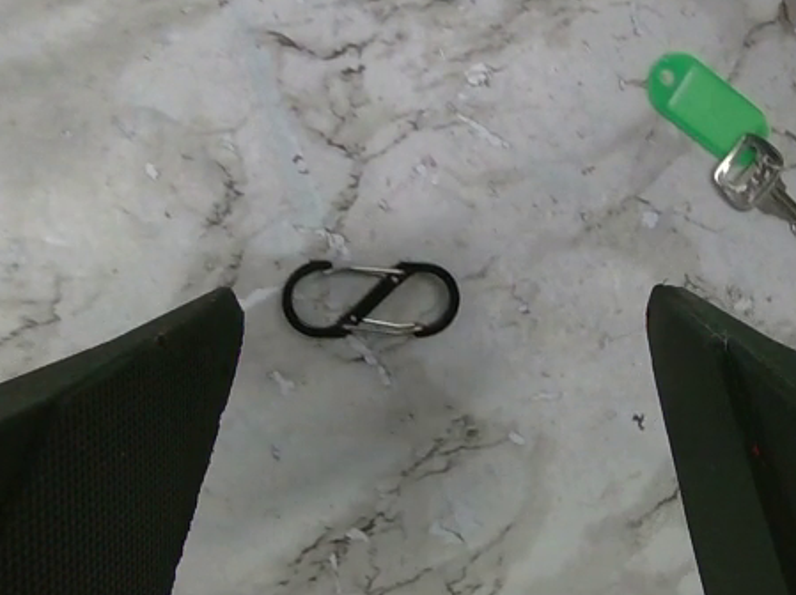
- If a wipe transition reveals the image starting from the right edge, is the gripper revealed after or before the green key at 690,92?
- After.
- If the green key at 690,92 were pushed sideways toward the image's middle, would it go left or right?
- Left.
